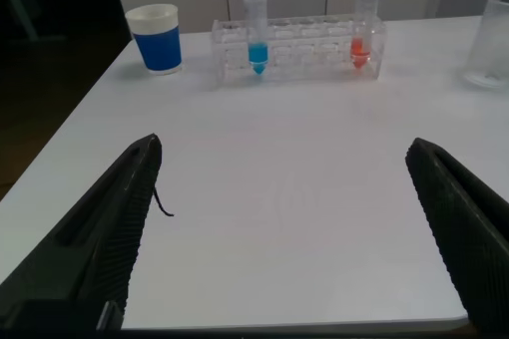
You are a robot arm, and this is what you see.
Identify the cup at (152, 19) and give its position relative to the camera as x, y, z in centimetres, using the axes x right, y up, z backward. (-14.4, 19.7, -45.4)
